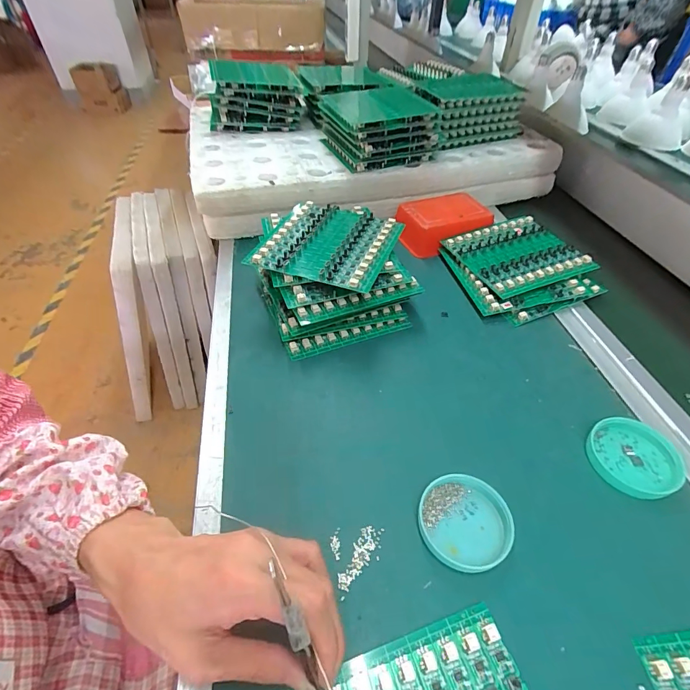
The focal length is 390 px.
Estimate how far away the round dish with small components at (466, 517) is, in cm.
28.0
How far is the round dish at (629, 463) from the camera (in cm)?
31.9
